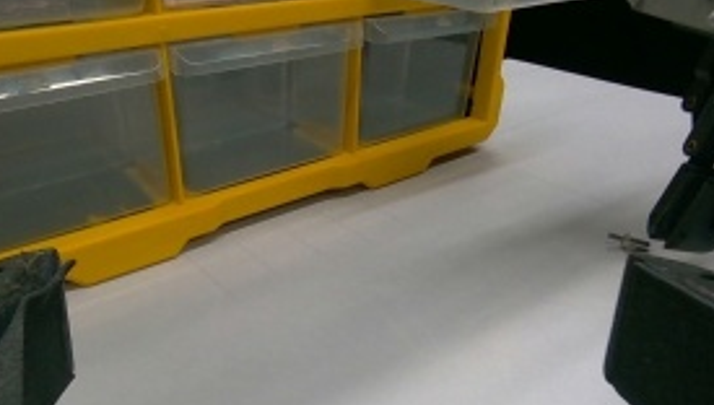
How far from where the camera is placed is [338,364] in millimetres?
230

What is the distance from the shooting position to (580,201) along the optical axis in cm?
38.3

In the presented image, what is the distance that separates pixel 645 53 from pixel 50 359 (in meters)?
1.052

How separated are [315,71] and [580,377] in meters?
0.208

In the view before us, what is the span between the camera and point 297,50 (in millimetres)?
300

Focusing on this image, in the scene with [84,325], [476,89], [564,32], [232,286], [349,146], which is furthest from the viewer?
[564,32]

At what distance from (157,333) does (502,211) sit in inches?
8.76

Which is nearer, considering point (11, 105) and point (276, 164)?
point (11, 105)

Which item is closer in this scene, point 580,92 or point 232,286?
point 232,286

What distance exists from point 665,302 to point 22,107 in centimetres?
22.8

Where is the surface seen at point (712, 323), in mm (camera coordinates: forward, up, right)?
(76, -15, 45)

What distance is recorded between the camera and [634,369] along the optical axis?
8.9 cm

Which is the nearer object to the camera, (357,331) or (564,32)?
(357,331)

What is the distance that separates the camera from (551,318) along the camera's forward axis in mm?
268

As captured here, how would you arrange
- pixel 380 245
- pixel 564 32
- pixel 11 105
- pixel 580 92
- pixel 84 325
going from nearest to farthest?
pixel 11 105
pixel 84 325
pixel 380 245
pixel 580 92
pixel 564 32

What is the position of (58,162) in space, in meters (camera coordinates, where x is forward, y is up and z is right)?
(0.245, 0.019, -0.137)

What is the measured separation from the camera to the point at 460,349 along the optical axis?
0.244 m

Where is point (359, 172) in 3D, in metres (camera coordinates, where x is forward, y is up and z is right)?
(0.368, 0.019, 0.000)

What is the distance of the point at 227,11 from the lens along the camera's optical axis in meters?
0.268

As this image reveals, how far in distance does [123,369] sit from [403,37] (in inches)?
9.60

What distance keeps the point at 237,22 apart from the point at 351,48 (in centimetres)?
8.2

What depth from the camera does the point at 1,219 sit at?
237mm

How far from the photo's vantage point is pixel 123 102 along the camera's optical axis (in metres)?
0.256
